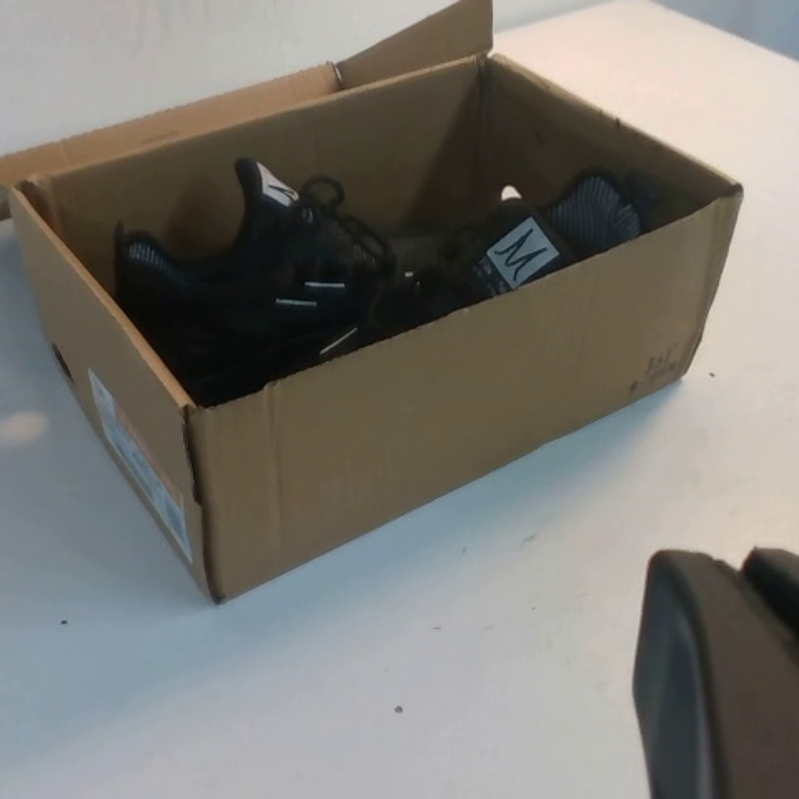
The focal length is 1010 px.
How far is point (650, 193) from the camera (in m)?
0.558
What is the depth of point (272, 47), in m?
0.859
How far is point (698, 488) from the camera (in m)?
0.532
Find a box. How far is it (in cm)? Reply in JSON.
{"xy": [445, 401], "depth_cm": 47.7}
